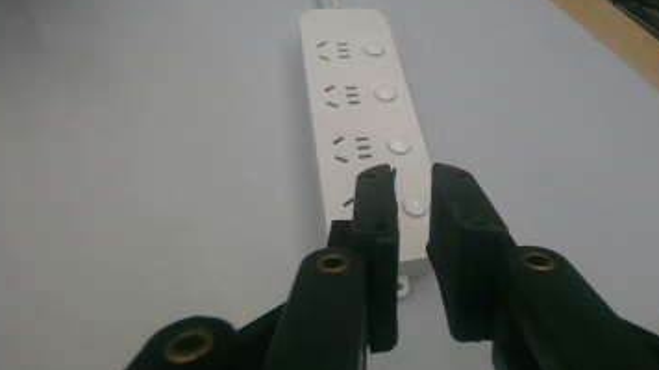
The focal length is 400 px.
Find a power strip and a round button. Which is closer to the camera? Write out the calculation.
Power strip: at (363, 119), depth ≈ 25.3 cm
Round button: at (373, 47), depth ≈ 28.6 cm
Depths: 25.3 < 28.6
Answer: power strip
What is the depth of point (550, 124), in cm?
31.6
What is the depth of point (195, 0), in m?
0.337
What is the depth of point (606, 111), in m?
0.332
